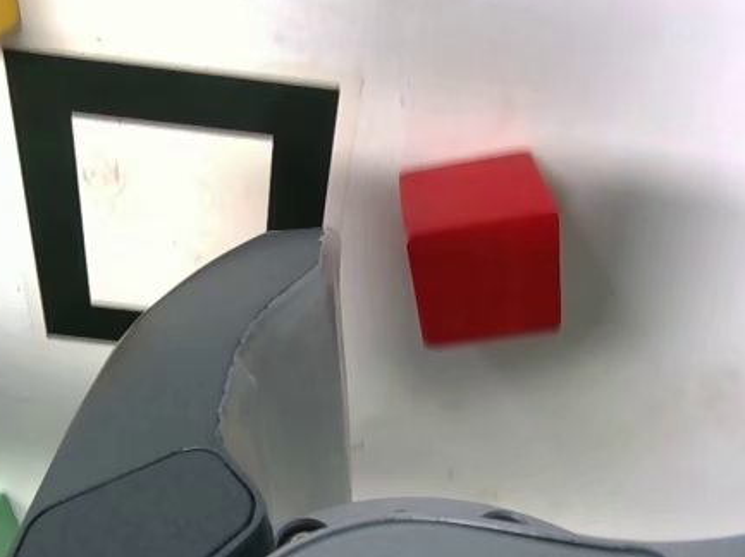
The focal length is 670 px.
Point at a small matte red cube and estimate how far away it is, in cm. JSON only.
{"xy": [482, 231], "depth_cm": 17.1}
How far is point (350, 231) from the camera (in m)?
0.219
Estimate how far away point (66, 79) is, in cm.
19.5
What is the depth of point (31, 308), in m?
0.243
